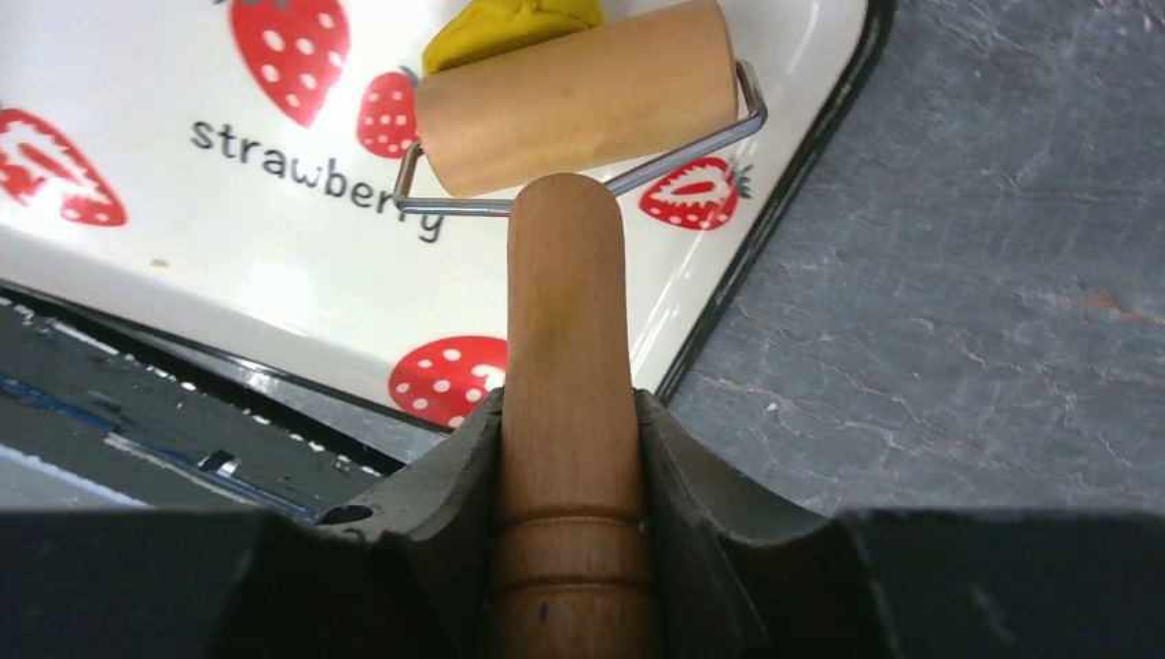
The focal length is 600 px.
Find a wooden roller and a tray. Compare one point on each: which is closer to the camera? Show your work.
Wooden roller: pixel (609, 95), depth ≈ 16.8 cm
Tray: pixel (199, 158), depth ≈ 25.0 cm
Compare the depths: 16.8 < 25.0
Answer: wooden roller
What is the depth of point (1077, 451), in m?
0.294
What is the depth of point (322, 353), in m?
0.299
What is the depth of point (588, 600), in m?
0.089
